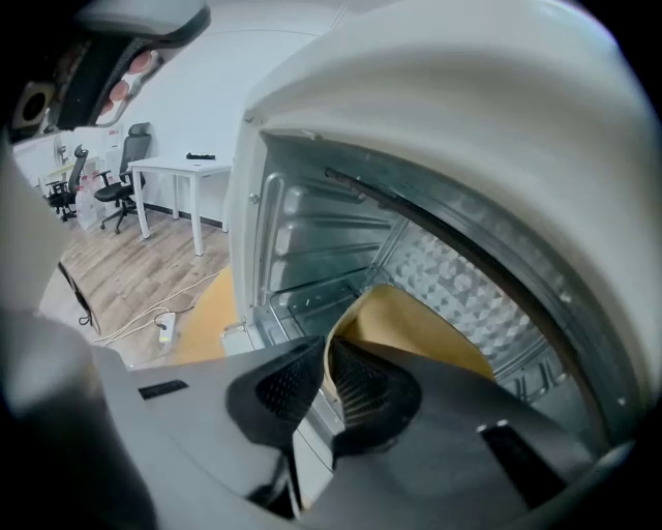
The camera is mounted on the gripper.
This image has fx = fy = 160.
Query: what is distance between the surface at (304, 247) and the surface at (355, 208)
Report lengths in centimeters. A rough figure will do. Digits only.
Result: 7
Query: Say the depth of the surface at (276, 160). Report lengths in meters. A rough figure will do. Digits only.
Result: 0.09
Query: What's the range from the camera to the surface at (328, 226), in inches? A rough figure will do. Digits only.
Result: 6
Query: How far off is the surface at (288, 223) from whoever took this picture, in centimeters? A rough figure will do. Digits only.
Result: 12
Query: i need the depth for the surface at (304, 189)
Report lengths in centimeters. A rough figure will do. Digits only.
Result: 11
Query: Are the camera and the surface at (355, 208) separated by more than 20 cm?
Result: No
